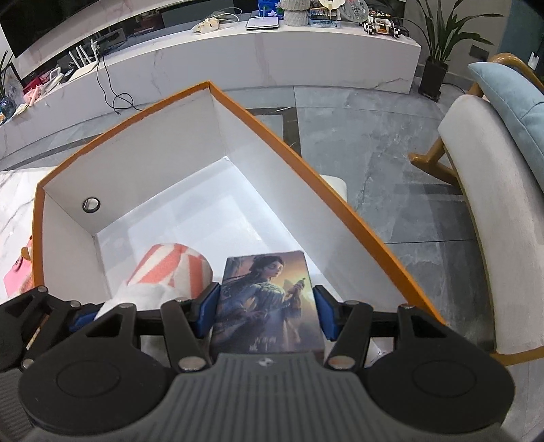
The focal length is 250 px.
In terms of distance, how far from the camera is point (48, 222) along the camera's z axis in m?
0.180

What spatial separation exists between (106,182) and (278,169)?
0.194 meters

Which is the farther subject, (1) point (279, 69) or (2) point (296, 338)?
(1) point (279, 69)

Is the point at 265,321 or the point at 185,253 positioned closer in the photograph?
the point at 265,321

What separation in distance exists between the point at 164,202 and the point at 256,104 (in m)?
0.924

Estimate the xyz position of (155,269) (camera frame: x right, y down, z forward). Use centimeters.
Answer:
(-6.6, 2.3, 14.1)

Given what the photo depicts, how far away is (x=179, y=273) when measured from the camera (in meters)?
0.145

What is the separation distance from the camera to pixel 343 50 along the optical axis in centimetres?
91.5

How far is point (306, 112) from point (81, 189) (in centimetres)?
96.9

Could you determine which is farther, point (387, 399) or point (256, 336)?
point (256, 336)

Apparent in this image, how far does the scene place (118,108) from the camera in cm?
115.6

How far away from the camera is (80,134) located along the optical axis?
3.693ft

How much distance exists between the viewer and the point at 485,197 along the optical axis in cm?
37.6

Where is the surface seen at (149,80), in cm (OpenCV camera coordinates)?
(-60.3, -76.4, 103.4)

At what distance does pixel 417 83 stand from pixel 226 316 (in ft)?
5.215

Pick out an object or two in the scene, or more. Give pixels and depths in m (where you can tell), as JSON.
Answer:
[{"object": "toy", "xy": [170, 269], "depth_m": 0.144}, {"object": "armchair", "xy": [493, 204]}, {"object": "box", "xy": [303, 166], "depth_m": 0.160}, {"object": "flat book", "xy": [269, 299], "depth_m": 0.119}, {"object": "long white bench", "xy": [272, 61], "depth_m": 0.994}]

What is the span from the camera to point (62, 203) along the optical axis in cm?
21.6

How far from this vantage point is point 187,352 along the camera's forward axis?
2.46 inches
